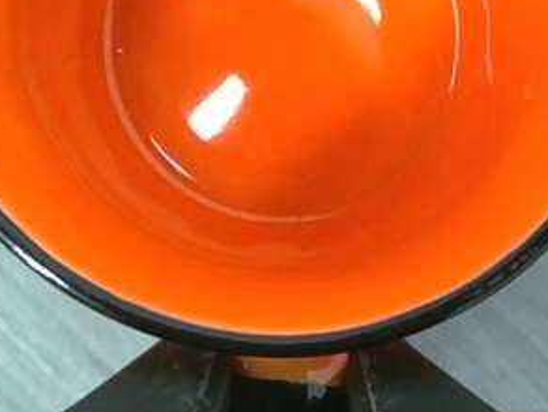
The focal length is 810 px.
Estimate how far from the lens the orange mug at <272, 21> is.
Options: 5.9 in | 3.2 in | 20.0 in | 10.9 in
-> 5.9 in
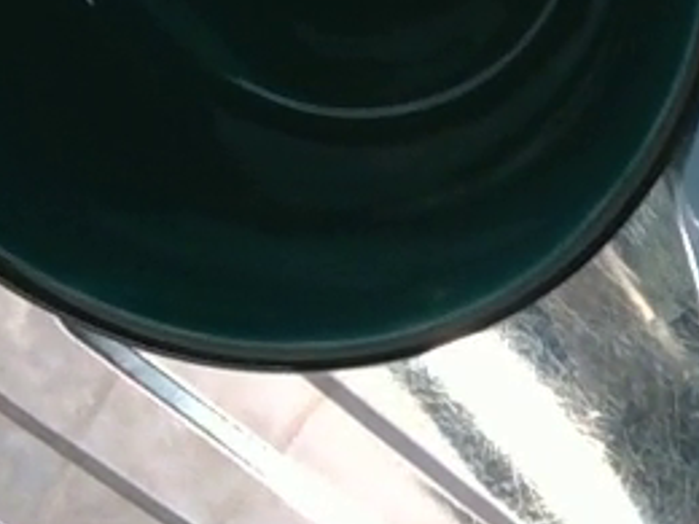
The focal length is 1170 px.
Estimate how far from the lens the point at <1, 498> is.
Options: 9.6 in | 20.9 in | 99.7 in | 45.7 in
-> 9.6 in
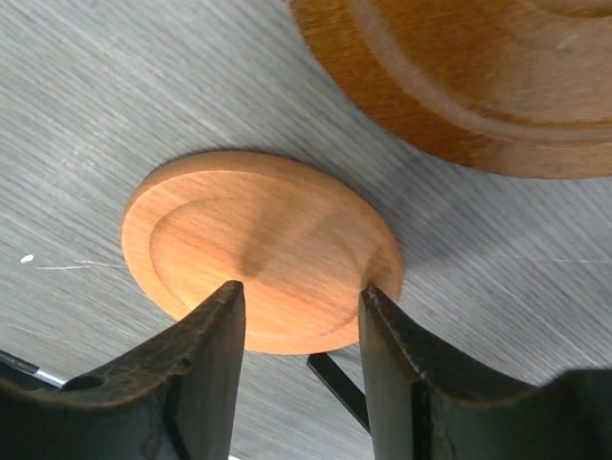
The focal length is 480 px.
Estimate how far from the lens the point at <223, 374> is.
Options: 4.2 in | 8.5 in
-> 4.2 in
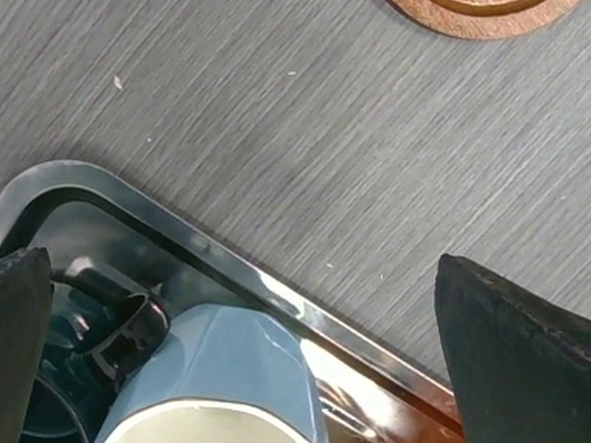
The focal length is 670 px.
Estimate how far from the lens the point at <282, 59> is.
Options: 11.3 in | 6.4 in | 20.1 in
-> 11.3 in
